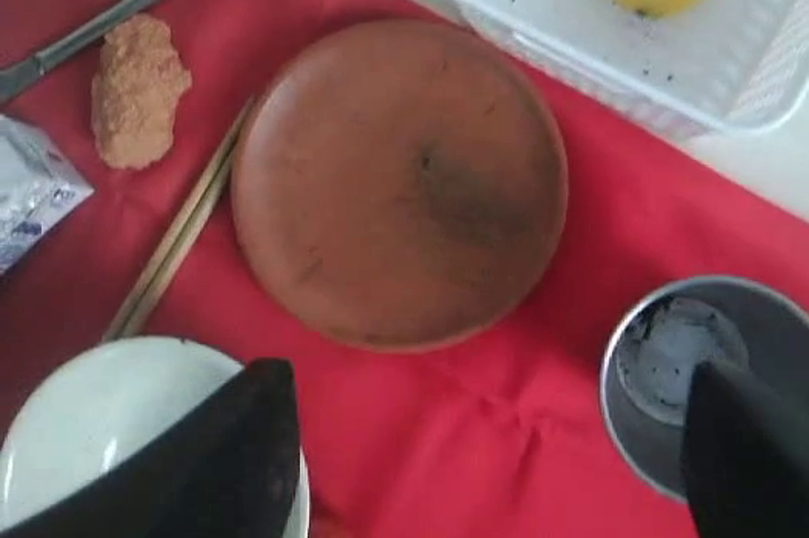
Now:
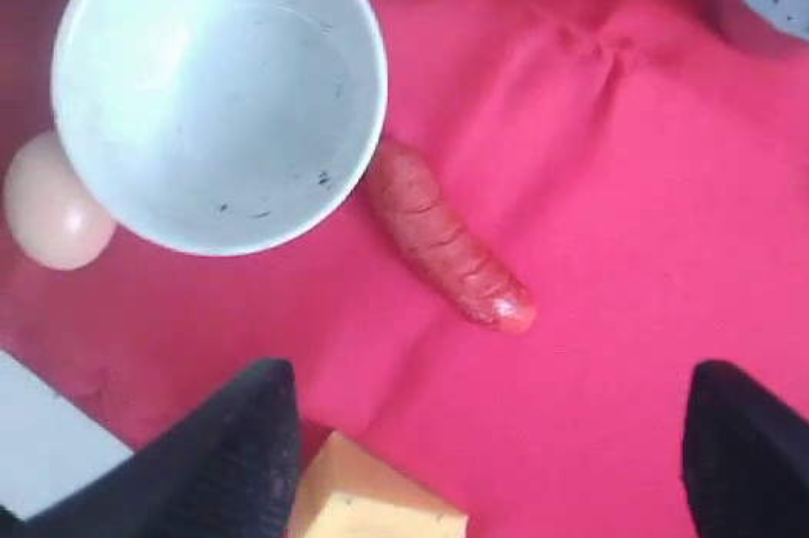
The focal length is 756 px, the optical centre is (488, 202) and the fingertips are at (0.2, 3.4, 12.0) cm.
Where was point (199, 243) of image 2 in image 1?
out of view
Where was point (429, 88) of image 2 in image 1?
[355, 464]
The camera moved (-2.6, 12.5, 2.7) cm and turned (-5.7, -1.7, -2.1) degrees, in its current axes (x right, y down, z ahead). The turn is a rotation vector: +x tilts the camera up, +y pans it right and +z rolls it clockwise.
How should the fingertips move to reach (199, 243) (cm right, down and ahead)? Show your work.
Same point in image 1: out of view, so can't triangulate
Depth by eye ≈ 28.0 cm
Right of the camera = (x − centre x) × depth ÷ focal length = (199 − 488) × 28.0 ÷ 756 = -10.7 cm
Down from the camera = (y − centre y) × depth ÷ focal length = (243 − 202) × 28.0 ÷ 756 = 1.5 cm
Offset = (right, down, depth) − fingertips = (-10.7, 1.5, 28.0) − (0.2, 3.4, 12.0) = (-10.9, -1.9, 16.0) cm
Would closing now pinch that exact spot? no
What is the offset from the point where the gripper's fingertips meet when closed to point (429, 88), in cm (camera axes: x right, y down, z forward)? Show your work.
Same point in image 1: (355, 464)
Lens distortion: small
With the camera's turn undone = (355, 464) rotated by (5.7, 1.7, 2.1) degrees = (374, 377)
Disparity in y = 377 − 88 = 289 px
Pixels from centre = 377 − 202 = 175 px
Depth = (focal length × move down − pixels from centre × move ahead) ÷ disparity = (756 × 12.5 − 175 × 2.7) ÷ 289 = (9450 − 472.5) ÷ 289 = 8977.5 ÷ 289 = 31.1 cm
Right of the camera = (x − centre x) × depth ÷ focal length = (429 − 488) × 31.1 ÷ 756 = -2.4 cm
Down from the camera = (y − centre y) × depth ÷ focal length = (88 − 202) × 31.1 ÷ 756 = -4.7 cm
Offset = (right, down, depth) − fingertips = (-2.4, -4.7, 31.1) − (0.2, 3.4, 12.0) = (-2.6, -8.1, 19.1) cm
Would closing now pinch that exact spot? no
